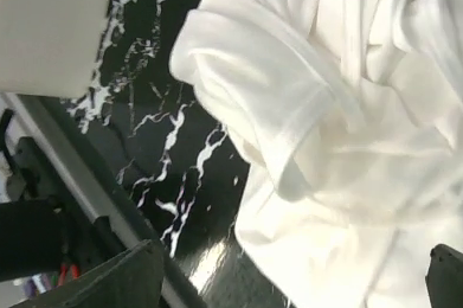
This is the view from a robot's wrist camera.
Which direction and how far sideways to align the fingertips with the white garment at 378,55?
Estimate: 3.5 cm to the right.
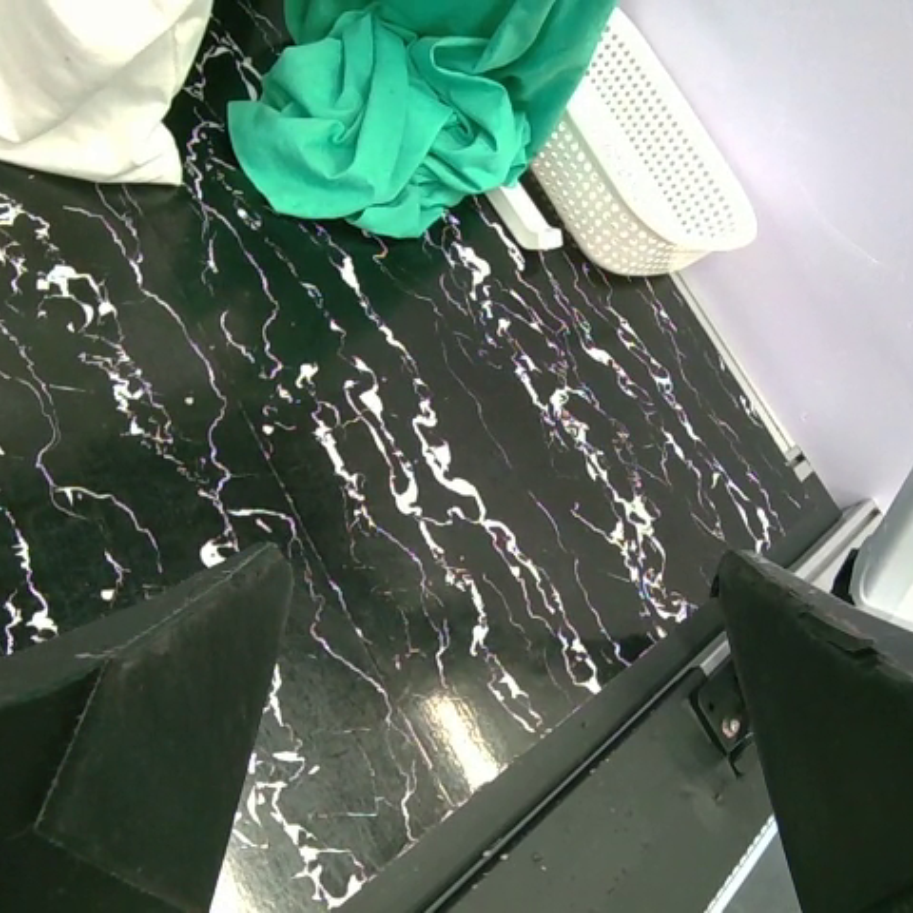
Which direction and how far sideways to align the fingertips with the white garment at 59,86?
Estimate: 24.9 cm to the left.
